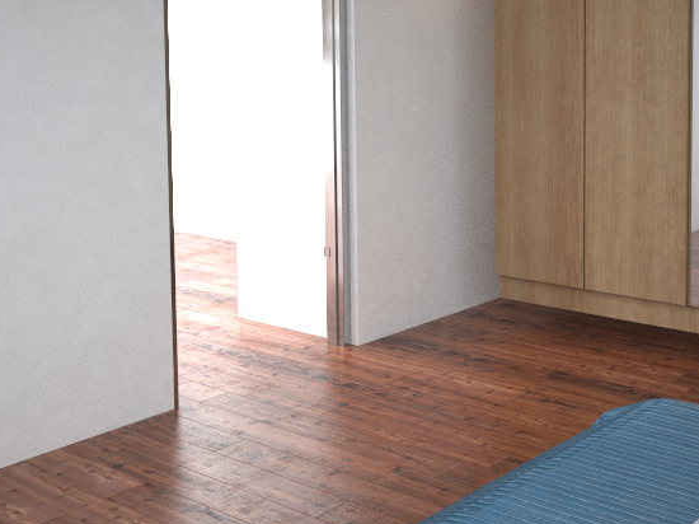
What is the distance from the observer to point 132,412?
3.79 meters

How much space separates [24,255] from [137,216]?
421 mm

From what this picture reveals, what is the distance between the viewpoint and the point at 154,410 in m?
3.86

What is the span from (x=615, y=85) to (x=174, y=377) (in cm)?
198

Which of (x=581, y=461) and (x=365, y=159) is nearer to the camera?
(x=581, y=461)

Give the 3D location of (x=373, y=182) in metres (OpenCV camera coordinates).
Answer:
(0.10, -0.33, 4.53)

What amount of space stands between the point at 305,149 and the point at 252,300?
0.78 m

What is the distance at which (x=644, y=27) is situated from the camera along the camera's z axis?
411 centimetres

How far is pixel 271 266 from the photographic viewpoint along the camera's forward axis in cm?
489

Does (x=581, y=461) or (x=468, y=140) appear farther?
(x=468, y=140)

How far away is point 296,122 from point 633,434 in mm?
2318

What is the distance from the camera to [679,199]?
13.6ft

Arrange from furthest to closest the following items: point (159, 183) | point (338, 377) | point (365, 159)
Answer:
point (365, 159), point (338, 377), point (159, 183)

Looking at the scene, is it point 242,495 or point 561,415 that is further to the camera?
point 561,415

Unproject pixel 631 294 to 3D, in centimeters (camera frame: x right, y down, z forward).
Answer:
(111, 12, 437)

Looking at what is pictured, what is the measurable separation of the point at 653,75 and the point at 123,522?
247 centimetres

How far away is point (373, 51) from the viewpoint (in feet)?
14.5

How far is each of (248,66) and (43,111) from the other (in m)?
1.55

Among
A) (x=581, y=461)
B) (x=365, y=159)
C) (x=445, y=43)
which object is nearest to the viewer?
(x=581, y=461)

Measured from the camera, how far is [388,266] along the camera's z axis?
15.3 feet

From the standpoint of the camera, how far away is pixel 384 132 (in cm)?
455

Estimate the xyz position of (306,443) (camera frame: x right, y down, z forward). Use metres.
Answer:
(-0.13, 0.56, 3.58)

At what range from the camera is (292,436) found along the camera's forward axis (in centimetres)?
364
